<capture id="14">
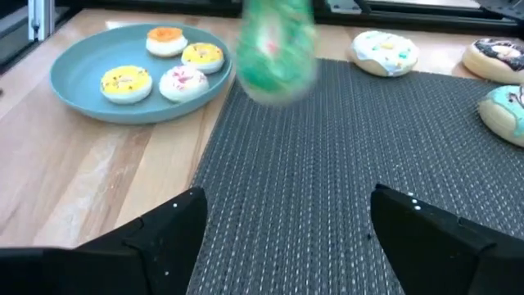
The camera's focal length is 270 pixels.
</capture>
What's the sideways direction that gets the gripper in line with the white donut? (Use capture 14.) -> right
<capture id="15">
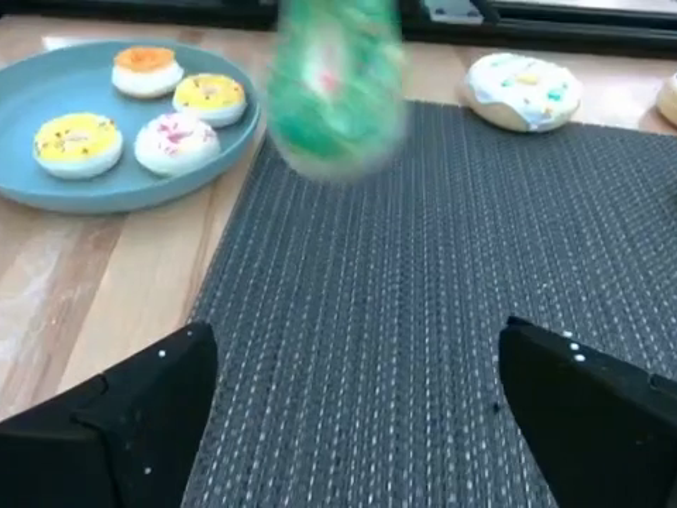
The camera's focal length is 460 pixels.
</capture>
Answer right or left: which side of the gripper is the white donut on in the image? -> right
